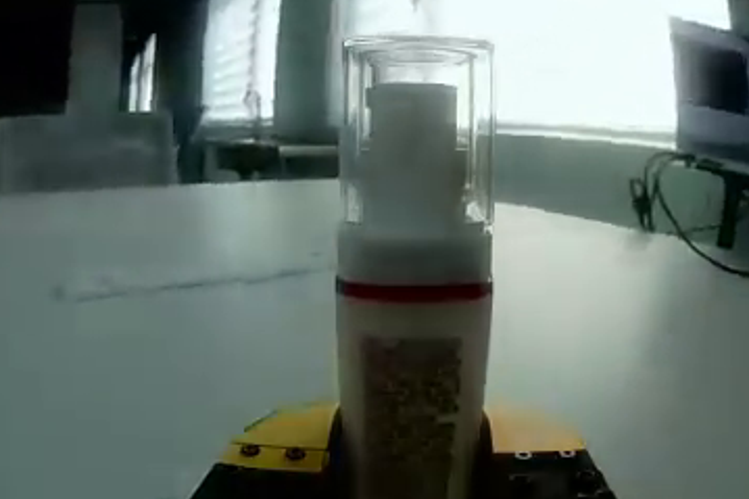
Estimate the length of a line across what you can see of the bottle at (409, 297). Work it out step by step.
Real size ≈ 2.7 cm
Edges: (338, 297), (489, 299)
Size in pixels = √((489 - 338)² + (299 - 297)²) = 151 px
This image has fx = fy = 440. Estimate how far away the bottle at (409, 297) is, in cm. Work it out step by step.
Depth = focal length × real size / size in pixels = 440 × 2.7 / 151 = 7.9 cm
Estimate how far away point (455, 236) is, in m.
0.075
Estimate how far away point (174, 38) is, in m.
4.032
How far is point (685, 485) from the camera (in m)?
0.116
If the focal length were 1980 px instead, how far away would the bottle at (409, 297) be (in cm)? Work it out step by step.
Depth = focal length × real size / size in pixels = 1980 × 2.7 / 151 = 35.4 cm
